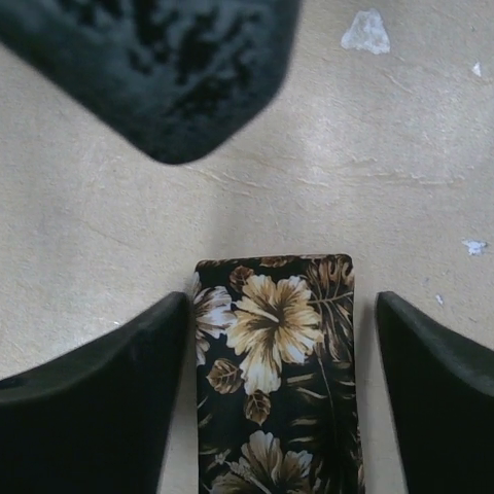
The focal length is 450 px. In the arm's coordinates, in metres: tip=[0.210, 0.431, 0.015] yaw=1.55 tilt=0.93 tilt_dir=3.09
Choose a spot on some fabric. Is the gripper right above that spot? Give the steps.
Fabric: at (273, 303)
Spot straight below the gripper: (281, 300)
Gap right in the image ≈ -0.004 m
Gap up in the image ≈ 0.002 m
Image right, in the arm's axes = (cos(yaw), sin(yaw)) = (cos(1.55), sin(1.55)) = (0.021, 1.000)
Image up, in the arm's axes = (-sin(yaw), cos(yaw)) = (-1.000, 0.021)
Move = gap right · image right + gap up · image up = -0.004 · (0.021, 1.000) + 0.002 · (-1.000, 0.021) = (-0.002, -0.004) m
Goal = tip + move = (0.210, 0.431) + (-0.002, -0.004) = (0.208, 0.427) m
Length of the move = √((-0.002)² + (-0.004)²) = 0.004 m
Lined up (within 0.02 m)? 0.004 < 0.02, so yes
